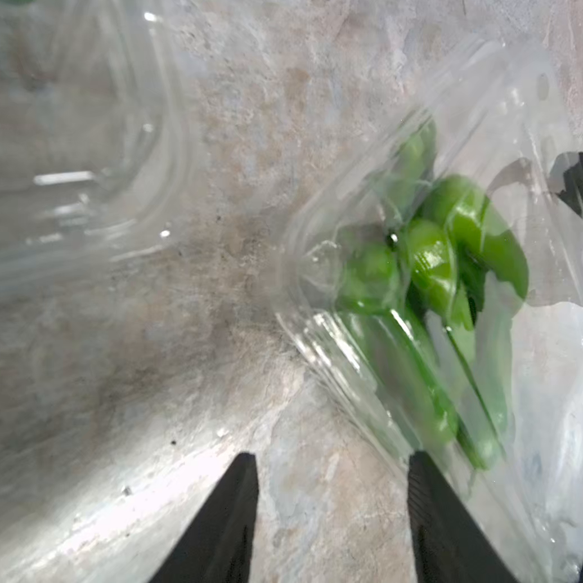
Along the camera's viewing axis, the container at column 25, row 122 is 9.6 centimetres out.
For alignment with the container at column 25, row 122, the direction of travel is left.
The up/down move of the end effector in its own frame that lines it up with the container at column 25, row 122 is 7.2 centimetres up.
